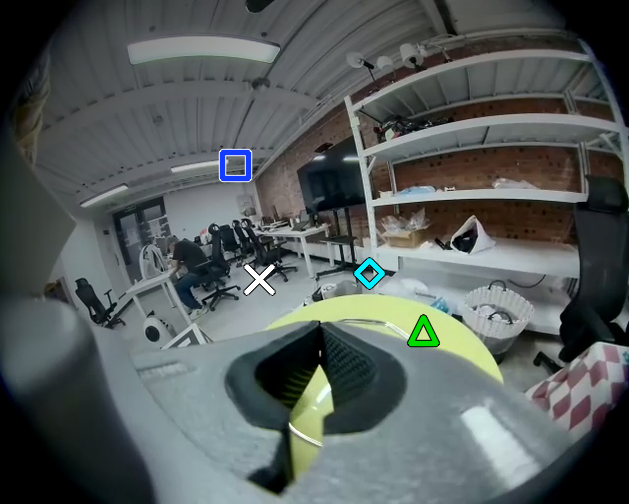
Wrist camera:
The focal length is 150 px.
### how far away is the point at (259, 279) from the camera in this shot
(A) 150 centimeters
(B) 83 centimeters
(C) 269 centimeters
C

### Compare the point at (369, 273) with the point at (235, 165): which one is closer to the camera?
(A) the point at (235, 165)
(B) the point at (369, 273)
B

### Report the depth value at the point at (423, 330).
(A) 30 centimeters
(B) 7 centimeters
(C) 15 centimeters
A

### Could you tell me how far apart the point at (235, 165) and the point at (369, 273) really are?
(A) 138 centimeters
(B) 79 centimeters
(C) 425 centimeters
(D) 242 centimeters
C

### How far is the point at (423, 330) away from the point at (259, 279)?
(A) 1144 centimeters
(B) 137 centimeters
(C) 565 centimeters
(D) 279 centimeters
D

